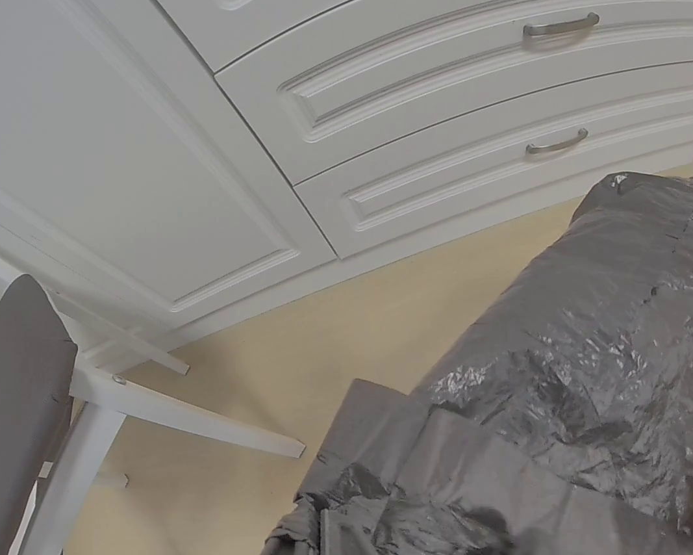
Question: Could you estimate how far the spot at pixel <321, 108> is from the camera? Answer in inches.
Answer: 15.5

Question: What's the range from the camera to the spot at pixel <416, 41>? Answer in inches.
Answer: 13.6

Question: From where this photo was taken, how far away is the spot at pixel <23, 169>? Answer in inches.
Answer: 12.8

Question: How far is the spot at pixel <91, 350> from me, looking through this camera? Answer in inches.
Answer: 26.6

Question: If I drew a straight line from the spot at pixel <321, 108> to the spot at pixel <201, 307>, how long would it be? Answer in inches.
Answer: 17.5

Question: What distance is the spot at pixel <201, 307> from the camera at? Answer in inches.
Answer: 25.2

